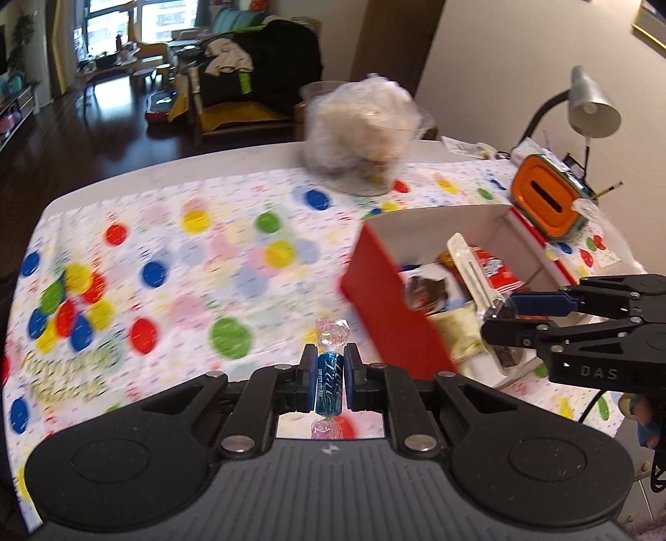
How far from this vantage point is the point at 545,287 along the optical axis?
1.272ft

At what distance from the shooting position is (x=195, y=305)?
0.342m

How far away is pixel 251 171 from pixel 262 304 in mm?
283

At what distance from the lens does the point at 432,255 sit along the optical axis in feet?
1.436

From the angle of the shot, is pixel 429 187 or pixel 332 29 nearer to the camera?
pixel 429 187

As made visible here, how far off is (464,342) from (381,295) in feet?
0.337

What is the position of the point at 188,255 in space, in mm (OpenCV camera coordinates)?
(-188, -30, 386)

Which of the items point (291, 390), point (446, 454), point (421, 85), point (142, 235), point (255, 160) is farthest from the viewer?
point (421, 85)

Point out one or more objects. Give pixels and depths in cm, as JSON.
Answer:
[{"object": "blue candy", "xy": [329, 384], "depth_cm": 13.1}, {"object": "red box", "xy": [389, 299], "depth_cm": 30.3}]

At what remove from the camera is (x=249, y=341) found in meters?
0.328

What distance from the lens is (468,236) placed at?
44.1 cm

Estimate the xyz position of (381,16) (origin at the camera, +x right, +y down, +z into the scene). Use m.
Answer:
(0.371, -1.870, 1.631)

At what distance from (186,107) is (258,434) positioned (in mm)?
2148

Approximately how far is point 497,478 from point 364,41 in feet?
8.076

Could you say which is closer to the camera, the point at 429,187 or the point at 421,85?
the point at 429,187

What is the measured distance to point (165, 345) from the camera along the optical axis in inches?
11.91

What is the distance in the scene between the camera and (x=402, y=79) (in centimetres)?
215.4

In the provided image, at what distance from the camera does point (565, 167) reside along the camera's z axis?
1.749 feet
